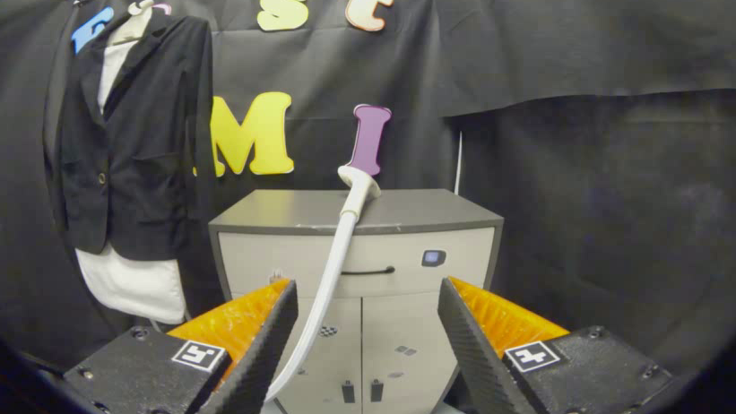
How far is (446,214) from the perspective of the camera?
50.6cm

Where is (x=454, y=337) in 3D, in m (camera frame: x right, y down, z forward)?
(0.040, 0.073, 0.120)

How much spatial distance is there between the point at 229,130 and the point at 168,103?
1.397 ft

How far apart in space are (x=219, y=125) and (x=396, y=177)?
0.68 m

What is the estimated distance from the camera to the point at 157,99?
1.456ft

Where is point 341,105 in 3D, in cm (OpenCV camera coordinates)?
(-9.7, -40.8, 95.8)

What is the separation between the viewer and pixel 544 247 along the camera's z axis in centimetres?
57.5

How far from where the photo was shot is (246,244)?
44.1 cm

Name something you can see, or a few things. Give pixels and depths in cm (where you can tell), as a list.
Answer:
- white shirt (133, 283)
- garment steamer (359, 183)
- dark tailored jacket (137, 140): 43.6 cm
- cabinet (366, 310): 50.6 cm
- smooth white hose (321, 301): 38.1 cm
- black cloth wall (599, 158): 39.7 cm

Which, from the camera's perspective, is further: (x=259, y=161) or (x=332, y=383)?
(x=259, y=161)

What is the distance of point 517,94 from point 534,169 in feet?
0.67

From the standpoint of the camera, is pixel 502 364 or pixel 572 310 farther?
pixel 572 310

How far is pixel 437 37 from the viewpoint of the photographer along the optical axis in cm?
86.7

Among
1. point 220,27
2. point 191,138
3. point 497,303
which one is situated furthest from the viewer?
point 220,27

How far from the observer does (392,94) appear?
97.4 centimetres

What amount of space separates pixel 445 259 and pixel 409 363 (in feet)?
1.09

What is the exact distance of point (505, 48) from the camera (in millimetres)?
532

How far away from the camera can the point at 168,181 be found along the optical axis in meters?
0.48
